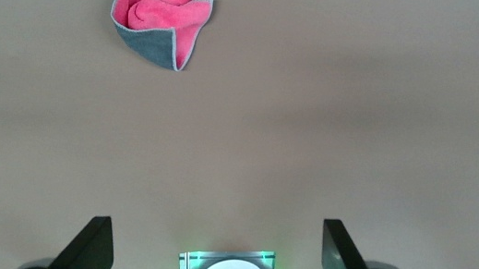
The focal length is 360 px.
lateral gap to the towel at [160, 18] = 109 mm to the left
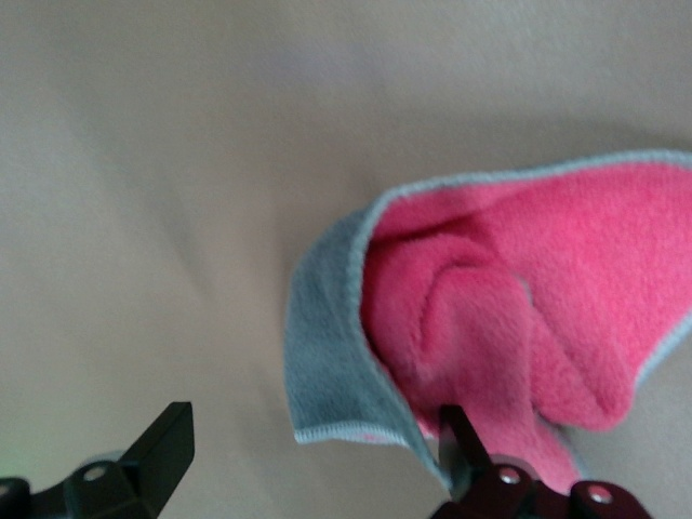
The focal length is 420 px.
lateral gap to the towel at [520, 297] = 67 mm to the right
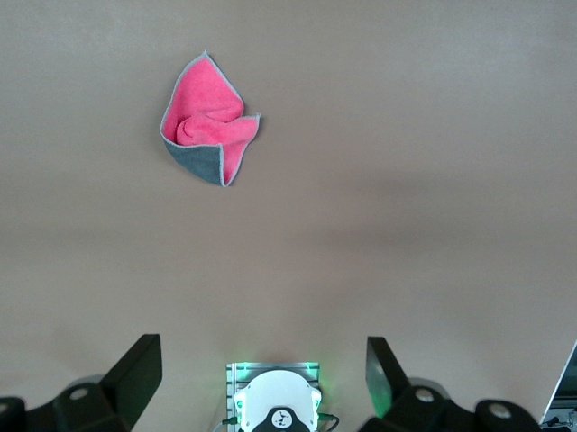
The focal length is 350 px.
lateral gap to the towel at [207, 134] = 109 mm to the left
